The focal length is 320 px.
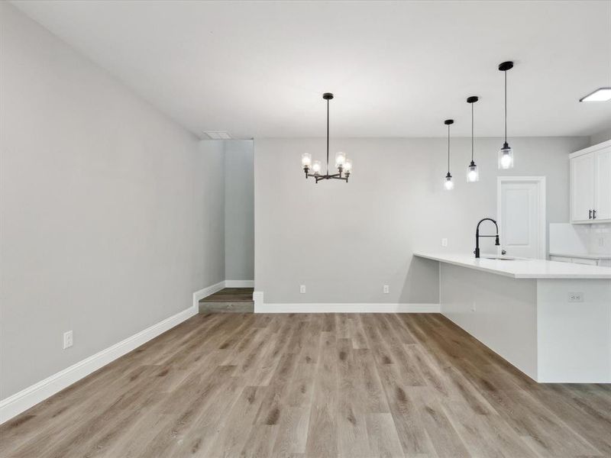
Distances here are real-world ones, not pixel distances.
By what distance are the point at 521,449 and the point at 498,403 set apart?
52 centimetres

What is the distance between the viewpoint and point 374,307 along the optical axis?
193 inches

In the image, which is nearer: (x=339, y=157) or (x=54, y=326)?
(x=54, y=326)

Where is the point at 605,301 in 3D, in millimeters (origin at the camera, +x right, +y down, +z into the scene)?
(2379, 579, 2520)

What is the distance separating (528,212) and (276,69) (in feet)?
14.6

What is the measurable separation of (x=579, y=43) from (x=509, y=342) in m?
2.57

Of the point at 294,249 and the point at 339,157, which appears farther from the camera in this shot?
the point at 294,249

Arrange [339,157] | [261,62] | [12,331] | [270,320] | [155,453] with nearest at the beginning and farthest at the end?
[155,453] < [12,331] < [261,62] < [339,157] < [270,320]

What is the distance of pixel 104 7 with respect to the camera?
2.13m

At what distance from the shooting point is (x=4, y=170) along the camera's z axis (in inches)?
80.2

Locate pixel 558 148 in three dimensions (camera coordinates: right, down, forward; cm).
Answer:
(392, -125, 492)

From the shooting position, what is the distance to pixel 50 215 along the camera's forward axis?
2.38 m

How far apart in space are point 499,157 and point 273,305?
3.55 m

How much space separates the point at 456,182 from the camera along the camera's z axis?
16.3 ft

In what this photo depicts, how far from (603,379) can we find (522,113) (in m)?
3.00

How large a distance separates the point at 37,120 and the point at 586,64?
14.8 feet

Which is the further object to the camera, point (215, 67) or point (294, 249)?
point (294, 249)

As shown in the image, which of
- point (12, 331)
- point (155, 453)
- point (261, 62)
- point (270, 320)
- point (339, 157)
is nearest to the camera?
point (155, 453)

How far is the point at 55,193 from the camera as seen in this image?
242 cm

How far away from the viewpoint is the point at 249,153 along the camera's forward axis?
21.0ft

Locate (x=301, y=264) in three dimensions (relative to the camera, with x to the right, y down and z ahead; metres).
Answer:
(-0.07, 0.55, 4.96)

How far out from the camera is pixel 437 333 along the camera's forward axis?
3.90 meters

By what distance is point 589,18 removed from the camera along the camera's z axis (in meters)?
2.22
